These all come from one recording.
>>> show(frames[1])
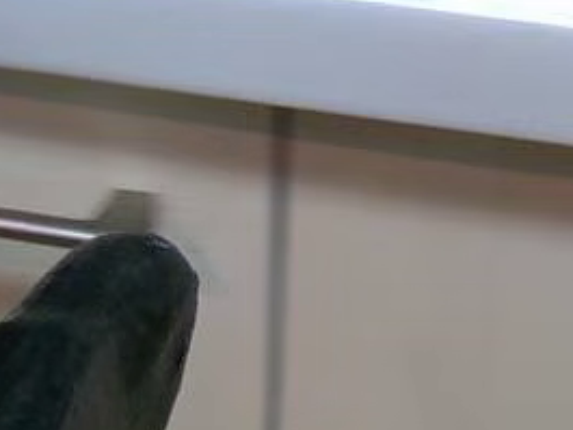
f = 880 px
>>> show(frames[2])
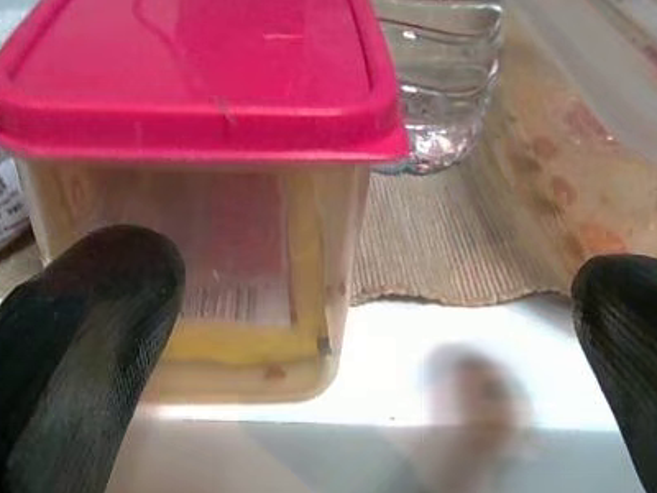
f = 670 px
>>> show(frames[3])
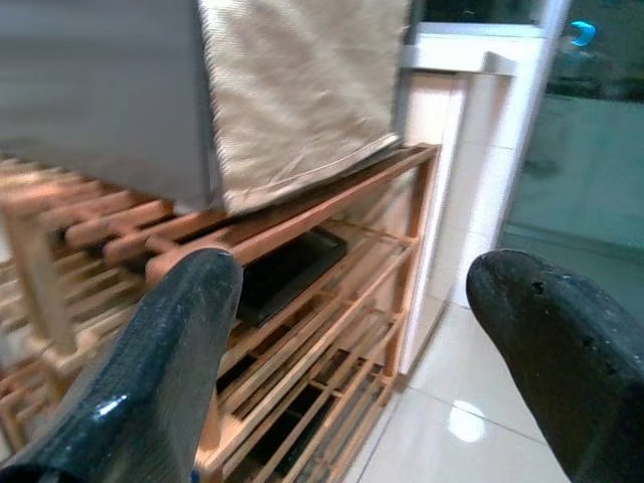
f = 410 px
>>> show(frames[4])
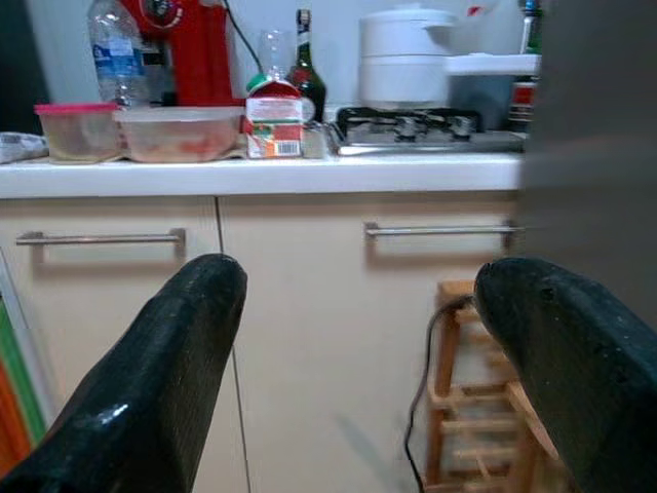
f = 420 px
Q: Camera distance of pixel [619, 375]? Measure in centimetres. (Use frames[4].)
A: 6 cm
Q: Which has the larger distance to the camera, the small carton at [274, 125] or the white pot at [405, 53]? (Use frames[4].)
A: the white pot
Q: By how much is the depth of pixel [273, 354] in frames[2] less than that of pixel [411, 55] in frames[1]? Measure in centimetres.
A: 10 cm
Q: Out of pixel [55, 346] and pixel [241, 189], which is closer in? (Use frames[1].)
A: pixel [55, 346]
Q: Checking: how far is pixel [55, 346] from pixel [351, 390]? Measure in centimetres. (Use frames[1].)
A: 26 cm
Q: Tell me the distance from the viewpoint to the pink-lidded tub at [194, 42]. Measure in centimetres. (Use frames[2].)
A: 12 cm
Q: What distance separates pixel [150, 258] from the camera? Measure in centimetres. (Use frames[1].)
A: 9 cm
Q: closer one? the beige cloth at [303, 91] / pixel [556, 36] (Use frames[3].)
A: the beige cloth at [303, 91]
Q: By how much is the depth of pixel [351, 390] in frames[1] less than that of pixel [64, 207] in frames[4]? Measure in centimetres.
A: 20 cm
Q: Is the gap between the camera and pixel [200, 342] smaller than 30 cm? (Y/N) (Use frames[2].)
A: Y
